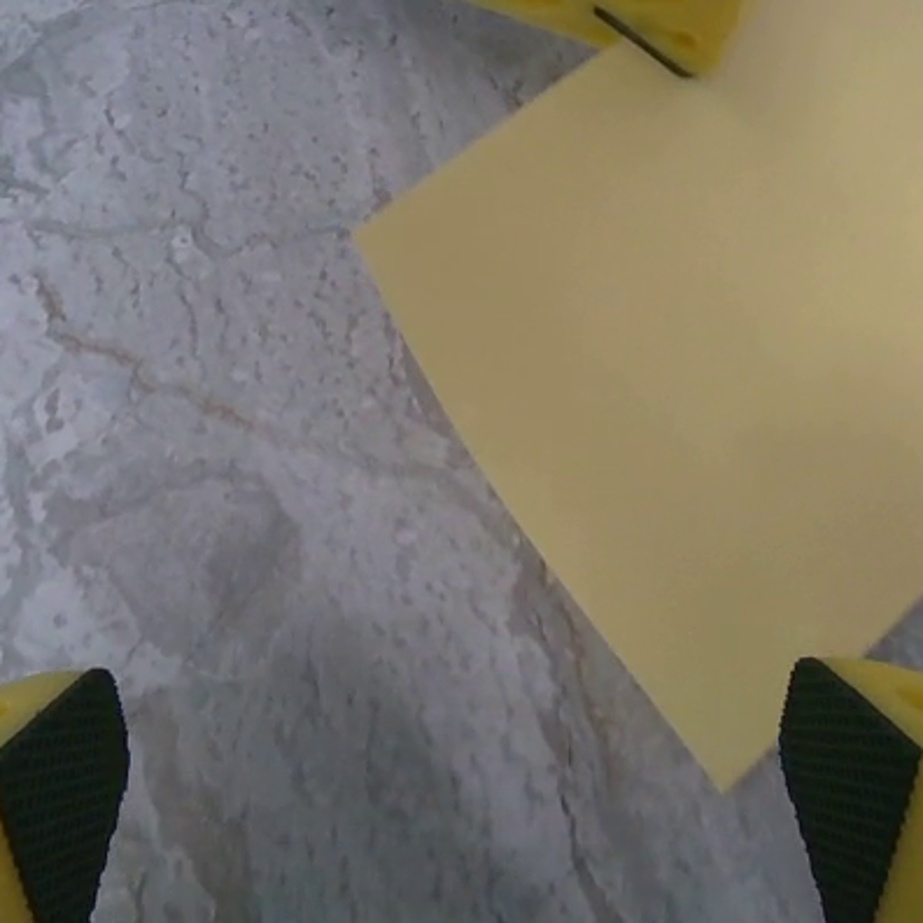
Looking at the image, is the yellow paper @ column 763, row 322 situated on the gripper's left or right? Reply in plain English. Answer: That's right.
Looking at this photo, what's the depth of the yellow paper @ column 763, row 322, in centimetres? A rough figure will do. Reply in plain English. Answer: Roughly 15 centimeters from the viewpoint.
In the camera's picture, would you move the gripper up or down to point at the yellow paper @ column 763, row 322? Reply in plain English. Answer: Move up in the image.
